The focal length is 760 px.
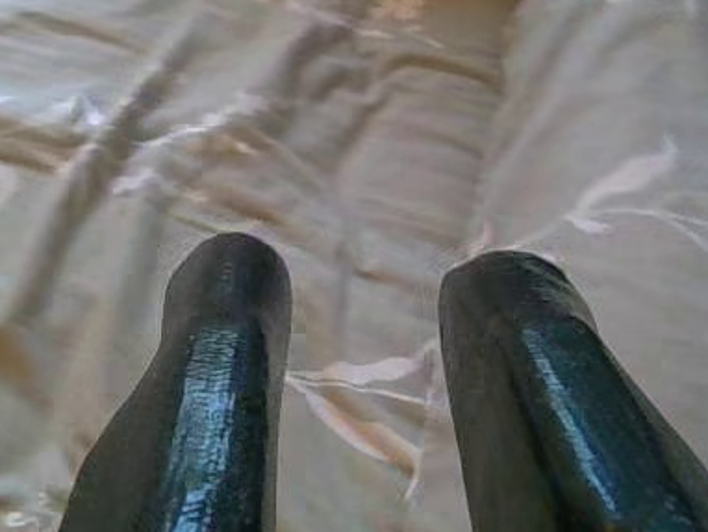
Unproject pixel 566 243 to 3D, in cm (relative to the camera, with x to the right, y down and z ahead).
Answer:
(10.1, -1.1, 36.2)

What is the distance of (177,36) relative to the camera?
0.504m

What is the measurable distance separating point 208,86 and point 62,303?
18.2 centimetres

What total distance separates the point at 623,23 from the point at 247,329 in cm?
43.6

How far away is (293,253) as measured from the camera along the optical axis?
0.432m

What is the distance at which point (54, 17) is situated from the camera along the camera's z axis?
48.8cm

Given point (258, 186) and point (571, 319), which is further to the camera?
point (258, 186)

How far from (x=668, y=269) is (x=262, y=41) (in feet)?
1.048

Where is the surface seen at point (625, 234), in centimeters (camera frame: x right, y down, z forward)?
(12.2, -1.4, 34.2)

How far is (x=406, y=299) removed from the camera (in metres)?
0.431

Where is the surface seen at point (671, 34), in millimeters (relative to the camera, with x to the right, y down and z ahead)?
(186, -137, 443)

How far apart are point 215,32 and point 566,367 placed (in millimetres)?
492

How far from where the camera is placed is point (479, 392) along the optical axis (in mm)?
87

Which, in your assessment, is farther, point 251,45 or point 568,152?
point 251,45

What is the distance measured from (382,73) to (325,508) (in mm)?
319

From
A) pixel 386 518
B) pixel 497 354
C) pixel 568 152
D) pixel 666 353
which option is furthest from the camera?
pixel 568 152

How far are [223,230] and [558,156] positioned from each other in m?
0.192

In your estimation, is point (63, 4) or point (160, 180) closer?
point (160, 180)

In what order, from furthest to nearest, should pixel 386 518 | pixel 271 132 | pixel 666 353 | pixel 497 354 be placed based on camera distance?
pixel 271 132 > pixel 386 518 > pixel 666 353 > pixel 497 354

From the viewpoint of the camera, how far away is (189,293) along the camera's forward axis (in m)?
0.087

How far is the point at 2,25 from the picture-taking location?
1.552ft

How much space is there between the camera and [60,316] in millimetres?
372

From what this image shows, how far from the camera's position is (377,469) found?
368 mm
